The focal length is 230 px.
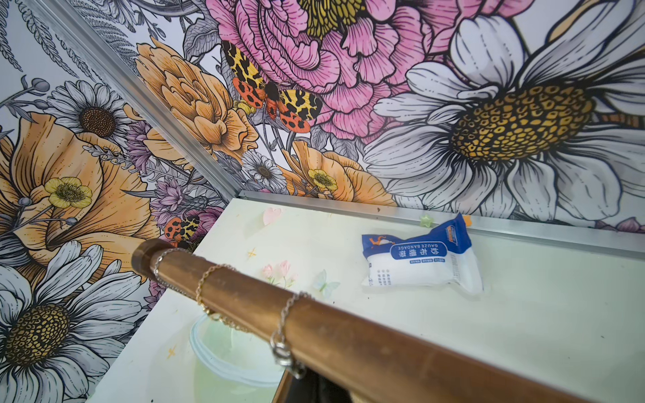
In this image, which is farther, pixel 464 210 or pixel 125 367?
pixel 125 367

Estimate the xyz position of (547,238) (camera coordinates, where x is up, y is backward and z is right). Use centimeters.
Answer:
(-3.1, -26.7, 27.5)

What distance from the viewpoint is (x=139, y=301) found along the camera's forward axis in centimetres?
54.9

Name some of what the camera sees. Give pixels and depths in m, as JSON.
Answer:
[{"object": "blue-and-white gauze bandage pack", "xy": [419, 261], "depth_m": 0.282}]

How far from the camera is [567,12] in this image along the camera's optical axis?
0.15m

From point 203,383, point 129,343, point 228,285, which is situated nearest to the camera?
point 228,285

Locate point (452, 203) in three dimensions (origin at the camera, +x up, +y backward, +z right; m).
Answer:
(0.010, -0.336, 0.202)

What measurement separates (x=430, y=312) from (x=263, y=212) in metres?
0.40

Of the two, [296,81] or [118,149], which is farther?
[118,149]

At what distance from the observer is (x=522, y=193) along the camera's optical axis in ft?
0.89

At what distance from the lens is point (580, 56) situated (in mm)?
165

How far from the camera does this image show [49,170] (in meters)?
0.42

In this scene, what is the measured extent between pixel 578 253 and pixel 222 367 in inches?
19.19

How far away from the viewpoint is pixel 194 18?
0.970 feet

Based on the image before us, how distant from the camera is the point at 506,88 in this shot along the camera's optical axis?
0.20 meters

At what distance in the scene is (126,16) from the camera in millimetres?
349

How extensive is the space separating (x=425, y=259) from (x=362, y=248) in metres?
0.11

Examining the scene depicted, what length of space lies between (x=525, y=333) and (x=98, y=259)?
2.385 ft
